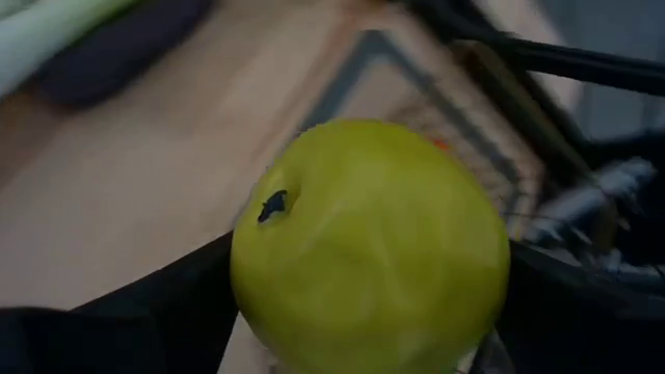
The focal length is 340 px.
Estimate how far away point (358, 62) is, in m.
0.34
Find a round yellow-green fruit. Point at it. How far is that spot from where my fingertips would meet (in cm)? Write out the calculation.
Where the fingertips would meet: at (365, 249), depth ≈ 11.0 cm
Round yellow-green fruit: at (370, 244), depth ≈ 7.5 cm
Forward = object depth - fingertip depth = 7.5 - 11.0 = -3.5 cm
Right of the fingertips ≈ -0.2 cm
Down from the fingertips ≈ -0.7 cm
Total distance = √(forward² + right² + down²) = √((-3.5)² + (-0.2)² + (-0.7)²) = 3.6 cm
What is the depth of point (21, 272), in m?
0.21
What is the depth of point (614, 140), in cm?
40.2
